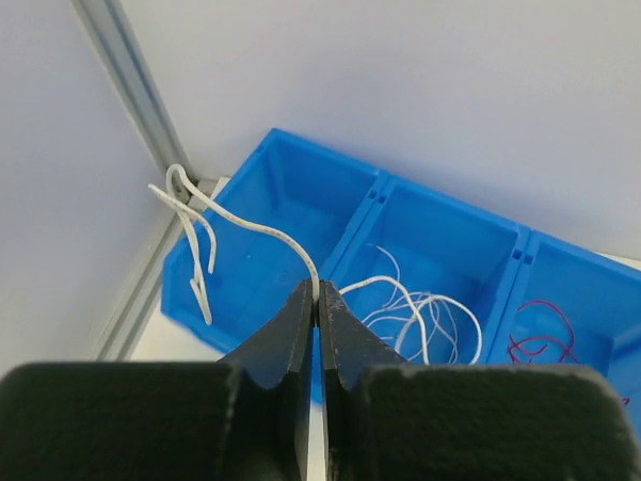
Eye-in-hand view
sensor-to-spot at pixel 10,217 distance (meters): 0.363
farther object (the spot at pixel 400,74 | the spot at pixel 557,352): spot at pixel 557,352
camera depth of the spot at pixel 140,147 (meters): 0.521
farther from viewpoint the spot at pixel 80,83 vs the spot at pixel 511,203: spot at pixel 511,203
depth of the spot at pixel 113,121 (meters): 0.464
